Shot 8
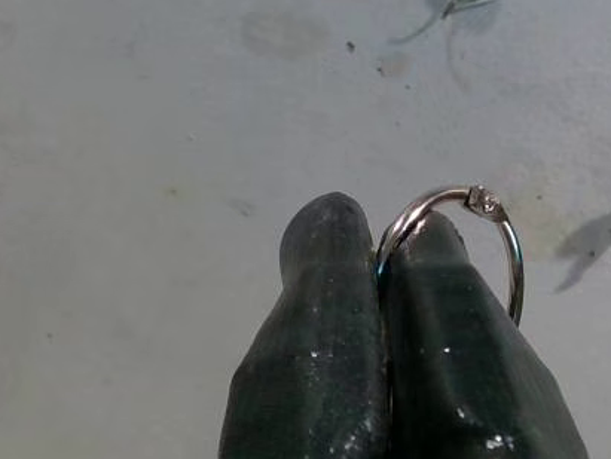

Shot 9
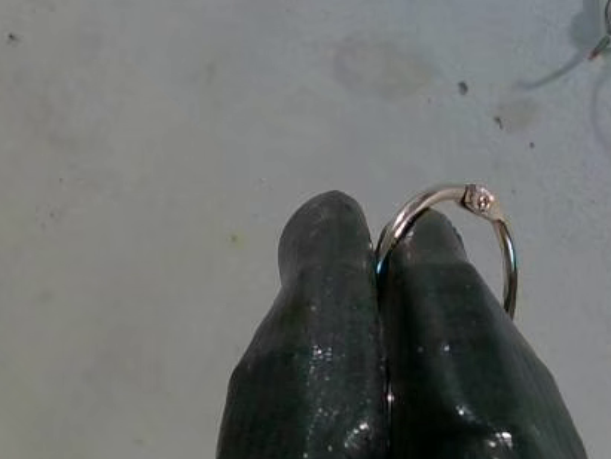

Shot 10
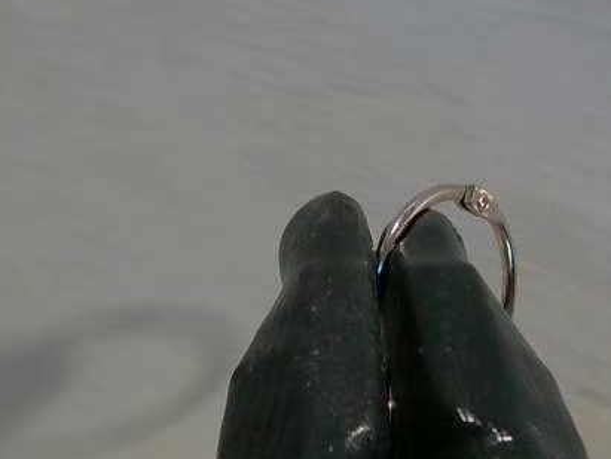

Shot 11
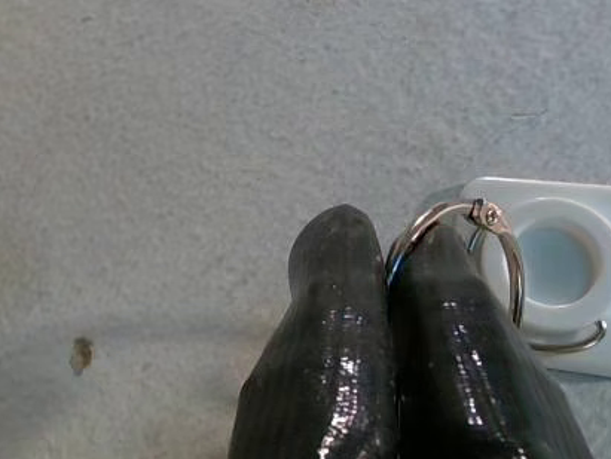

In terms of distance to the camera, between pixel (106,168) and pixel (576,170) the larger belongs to pixel (106,168).
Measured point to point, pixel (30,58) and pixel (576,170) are 172mm apart.
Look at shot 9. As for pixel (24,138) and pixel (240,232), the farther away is pixel (24,138).
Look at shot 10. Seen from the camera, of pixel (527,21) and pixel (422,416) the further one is pixel (527,21).
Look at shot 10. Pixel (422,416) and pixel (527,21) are 91mm apart.
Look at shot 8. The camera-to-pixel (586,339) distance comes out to 542mm.
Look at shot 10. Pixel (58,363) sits 200mm from the camera.
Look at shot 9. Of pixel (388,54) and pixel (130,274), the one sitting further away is pixel (130,274).
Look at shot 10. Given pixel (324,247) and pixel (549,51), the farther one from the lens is pixel (549,51).
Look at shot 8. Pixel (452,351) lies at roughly 63mm from the camera.
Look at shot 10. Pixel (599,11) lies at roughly 113mm from the camera.
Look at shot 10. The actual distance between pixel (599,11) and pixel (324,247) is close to 78mm.
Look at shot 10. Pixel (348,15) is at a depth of 137mm.
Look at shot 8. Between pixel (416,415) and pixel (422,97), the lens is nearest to pixel (416,415).
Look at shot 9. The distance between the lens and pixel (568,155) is 400mm.
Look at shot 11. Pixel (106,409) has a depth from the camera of 154mm.
